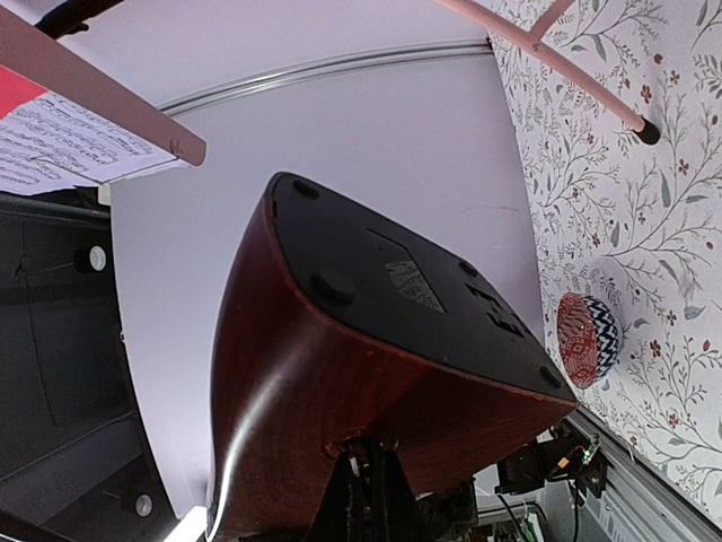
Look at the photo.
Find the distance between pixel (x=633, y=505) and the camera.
Roughly 32.5 centimeters from the viewpoint.
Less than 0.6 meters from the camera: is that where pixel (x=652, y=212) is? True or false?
True.
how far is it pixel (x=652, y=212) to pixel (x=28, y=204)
I get 292.9 centimeters.
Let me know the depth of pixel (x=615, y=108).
Maybe 24.4 centimeters.
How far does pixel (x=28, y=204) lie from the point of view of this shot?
It's about 183.5 centimeters away.
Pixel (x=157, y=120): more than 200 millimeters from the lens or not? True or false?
True.
